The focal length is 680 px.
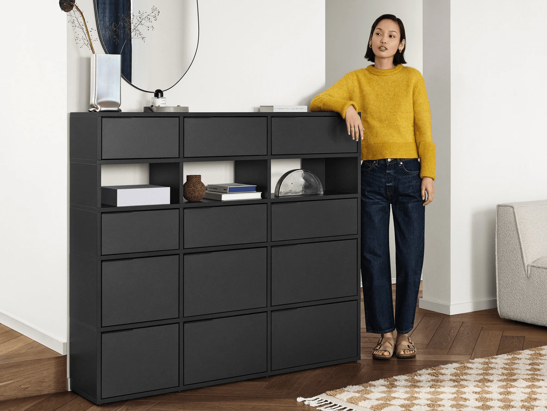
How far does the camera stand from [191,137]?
2.89 meters

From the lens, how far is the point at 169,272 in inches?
113

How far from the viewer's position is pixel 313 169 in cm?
353

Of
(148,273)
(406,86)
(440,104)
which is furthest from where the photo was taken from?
(440,104)

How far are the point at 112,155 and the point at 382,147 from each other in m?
1.36

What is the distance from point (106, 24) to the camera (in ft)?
9.71

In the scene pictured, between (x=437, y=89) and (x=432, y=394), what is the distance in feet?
7.09

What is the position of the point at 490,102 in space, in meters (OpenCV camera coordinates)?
(1.42, -0.67, 4.41)

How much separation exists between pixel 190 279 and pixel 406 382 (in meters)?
1.06

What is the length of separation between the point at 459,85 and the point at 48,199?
264cm

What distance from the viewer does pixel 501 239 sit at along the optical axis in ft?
13.9

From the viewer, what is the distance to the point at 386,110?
337cm

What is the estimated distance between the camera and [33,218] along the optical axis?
2.92 m

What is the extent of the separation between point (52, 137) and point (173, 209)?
60 centimetres

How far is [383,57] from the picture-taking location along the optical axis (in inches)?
134

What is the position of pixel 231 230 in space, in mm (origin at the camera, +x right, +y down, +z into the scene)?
(-187, 109, 2994)

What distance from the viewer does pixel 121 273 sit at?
2.76m

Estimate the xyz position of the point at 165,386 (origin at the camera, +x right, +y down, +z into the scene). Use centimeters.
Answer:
(-47, 77, 290)

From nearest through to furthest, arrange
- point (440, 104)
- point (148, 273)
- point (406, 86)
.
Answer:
point (148, 273), point (406, 86), point (440, 104)

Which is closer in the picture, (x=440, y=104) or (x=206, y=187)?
(x=206, y=187)

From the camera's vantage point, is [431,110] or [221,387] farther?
[431,110]

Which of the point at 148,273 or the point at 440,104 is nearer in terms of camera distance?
the point at 148,273

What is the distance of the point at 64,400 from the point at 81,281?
505 mm
